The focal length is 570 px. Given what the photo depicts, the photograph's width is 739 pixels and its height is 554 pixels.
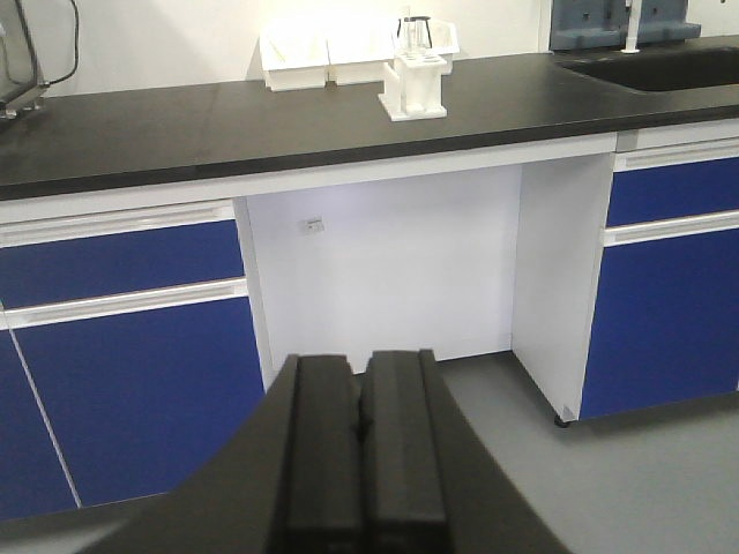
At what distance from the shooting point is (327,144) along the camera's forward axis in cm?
92.7

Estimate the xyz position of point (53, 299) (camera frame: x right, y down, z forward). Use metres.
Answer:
(-0.499, 0.081, 0.948)

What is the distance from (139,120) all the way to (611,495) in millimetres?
1240

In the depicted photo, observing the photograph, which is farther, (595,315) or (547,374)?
(547,374)

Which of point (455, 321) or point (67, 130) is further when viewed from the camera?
point (455, 321)

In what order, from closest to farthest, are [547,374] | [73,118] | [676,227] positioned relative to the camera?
[676,227]
[73,118]
[547,374]

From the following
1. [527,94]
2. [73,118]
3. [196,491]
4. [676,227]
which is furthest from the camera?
[73,118]

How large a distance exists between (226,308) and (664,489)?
96.8 centimetres

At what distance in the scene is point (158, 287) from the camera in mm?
970

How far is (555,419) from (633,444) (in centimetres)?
17.1

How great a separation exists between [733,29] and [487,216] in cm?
105.2

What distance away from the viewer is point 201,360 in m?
1.037

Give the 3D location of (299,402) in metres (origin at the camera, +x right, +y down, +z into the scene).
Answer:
(-0.010, 0.026, 0.098)

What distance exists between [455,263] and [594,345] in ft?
1.323

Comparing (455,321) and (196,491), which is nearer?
(196,491)

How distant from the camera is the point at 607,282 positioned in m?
1.118

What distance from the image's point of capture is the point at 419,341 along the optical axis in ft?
5.046

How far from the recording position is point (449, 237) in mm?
1432

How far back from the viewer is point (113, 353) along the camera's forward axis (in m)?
1.002

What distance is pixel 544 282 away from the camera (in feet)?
4.398

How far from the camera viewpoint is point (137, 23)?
1454 mm

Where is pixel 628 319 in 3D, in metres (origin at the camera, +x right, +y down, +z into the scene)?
(0.556, 0.140, 1.164)

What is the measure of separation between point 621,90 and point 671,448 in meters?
0.798
